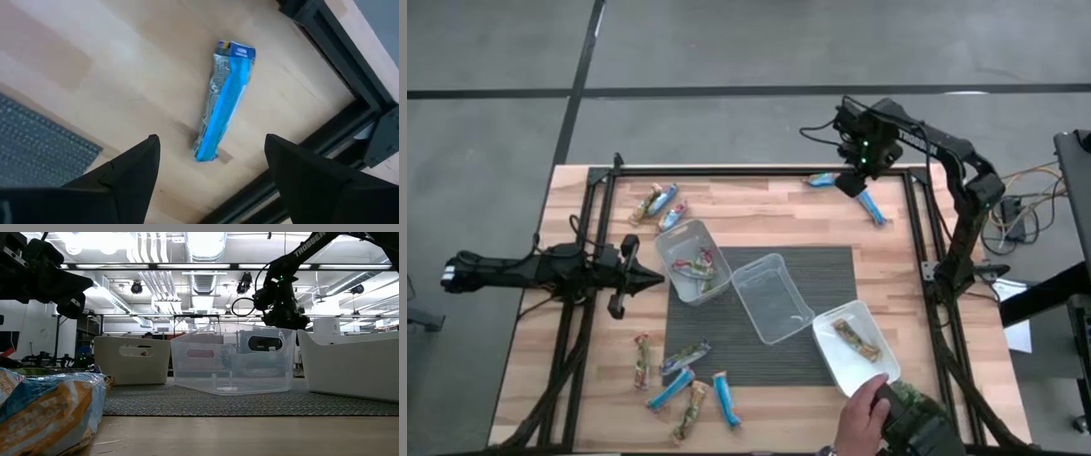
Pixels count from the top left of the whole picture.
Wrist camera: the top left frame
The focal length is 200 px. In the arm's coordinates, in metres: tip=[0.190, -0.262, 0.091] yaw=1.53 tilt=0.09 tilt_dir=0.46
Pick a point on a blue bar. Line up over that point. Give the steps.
Blue bar: at (226, 99)
Where the gripper would land: (205, 87)
Gap right in the picture ~ 0.016 m
Gap up in the picture ~ -0.003 m
Picture right, in the arm's axes = (cos(yaw), sin(yaw)) = (cos(1.53), sin(1.53)) = (0.041, 0.999)
Picture up, in the arm's axes = (-sin(yaw), cos(yaw)) = (-0.999, 0.041)
Move = gap right * picture right + gap up * picture up = 0.016 * (0.041, 0.999) + (-0.003) * (-0.999, 0.041) = (0.004, 0.016) m
Goal = tip + move = (0.190, -0.262) + (0.004, 0.016) = (0.194, -0.246) m
Length of the move = sqrt(0.004**2 + 0.016**2) = 0.016 m
Lined up to begin with (within 0.02 m)? 0.016 < 0.02, so yes
